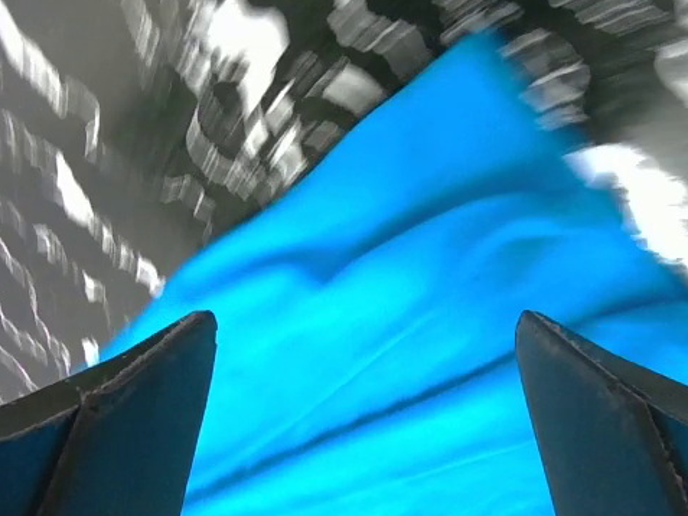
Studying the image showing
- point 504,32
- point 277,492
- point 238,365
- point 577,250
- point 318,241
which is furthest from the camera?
point 277,492

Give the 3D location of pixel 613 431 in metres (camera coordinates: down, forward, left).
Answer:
(0.029, 0.091, -0.044)

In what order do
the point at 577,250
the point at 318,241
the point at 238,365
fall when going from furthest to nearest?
the point at 238,365 > the point at 318,241 > the point at 577,250

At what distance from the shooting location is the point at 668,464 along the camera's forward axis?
74 mm

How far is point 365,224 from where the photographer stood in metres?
0.23

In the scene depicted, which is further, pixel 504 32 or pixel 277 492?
pixel 277 492

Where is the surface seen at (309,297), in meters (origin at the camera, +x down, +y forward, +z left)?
(0.018, 0.258, 0.015)

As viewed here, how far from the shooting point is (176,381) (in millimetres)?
122

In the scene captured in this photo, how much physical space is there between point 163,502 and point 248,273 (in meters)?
0.15

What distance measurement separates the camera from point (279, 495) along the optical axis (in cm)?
31.6

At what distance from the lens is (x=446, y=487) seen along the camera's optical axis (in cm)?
27.8

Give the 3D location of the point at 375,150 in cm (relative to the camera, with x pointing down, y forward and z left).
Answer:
(-4.2, 21.8, -1.2)

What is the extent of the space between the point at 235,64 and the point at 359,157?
0.202ft

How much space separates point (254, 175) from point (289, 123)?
29 millimetres

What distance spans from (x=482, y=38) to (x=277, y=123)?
0.09m

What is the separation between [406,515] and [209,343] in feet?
0.64

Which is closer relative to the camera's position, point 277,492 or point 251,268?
point 251,268

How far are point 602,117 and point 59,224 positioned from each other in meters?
0.26

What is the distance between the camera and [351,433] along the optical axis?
281 millimetres

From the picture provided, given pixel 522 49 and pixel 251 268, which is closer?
pixel 522 49

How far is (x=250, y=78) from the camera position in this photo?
22.4 centimetres

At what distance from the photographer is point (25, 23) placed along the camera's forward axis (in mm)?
248

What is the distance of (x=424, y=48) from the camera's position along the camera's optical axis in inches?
7.79
